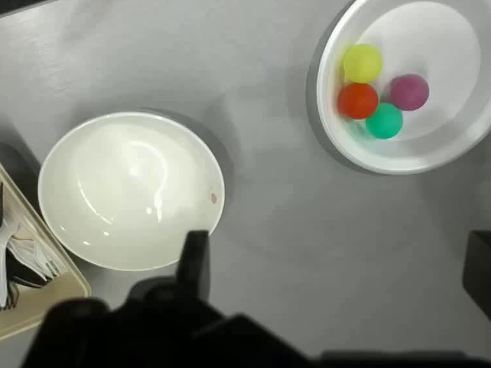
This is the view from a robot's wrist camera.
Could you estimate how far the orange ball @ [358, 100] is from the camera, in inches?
19.0 inches.
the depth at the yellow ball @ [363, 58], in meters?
0.474 meters.
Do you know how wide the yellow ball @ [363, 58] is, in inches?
1.5 inches.
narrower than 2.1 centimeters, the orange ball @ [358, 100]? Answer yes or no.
No.
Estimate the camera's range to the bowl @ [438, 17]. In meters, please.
0.496 meters.
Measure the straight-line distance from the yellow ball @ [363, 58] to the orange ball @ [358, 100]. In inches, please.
1.6 inches.
